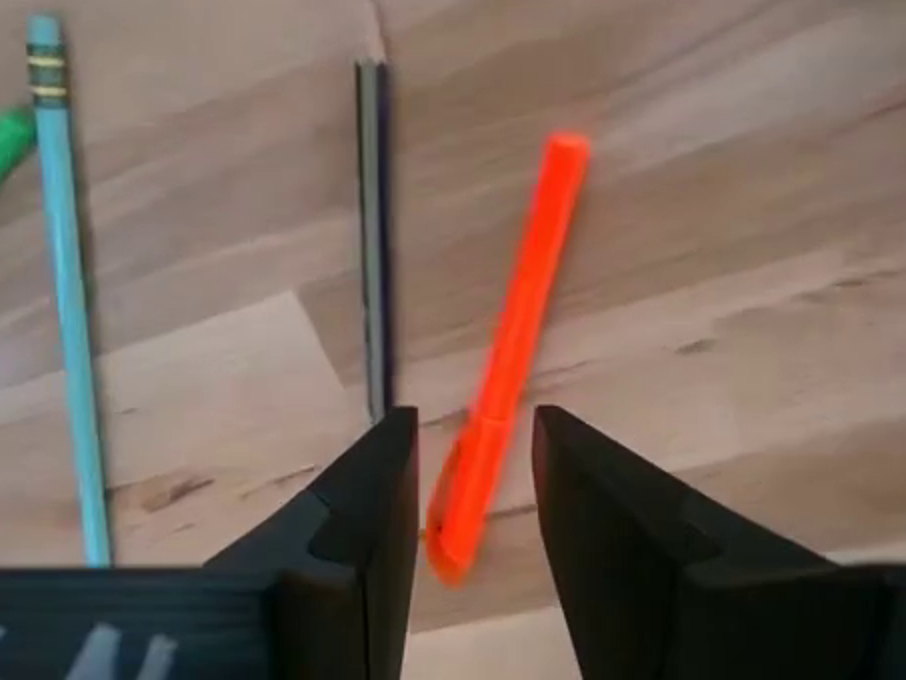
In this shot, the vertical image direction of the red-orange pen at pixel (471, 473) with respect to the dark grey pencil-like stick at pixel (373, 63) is down.
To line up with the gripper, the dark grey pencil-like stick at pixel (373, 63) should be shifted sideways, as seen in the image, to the right.
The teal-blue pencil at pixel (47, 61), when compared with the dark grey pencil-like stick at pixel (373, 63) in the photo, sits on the left.
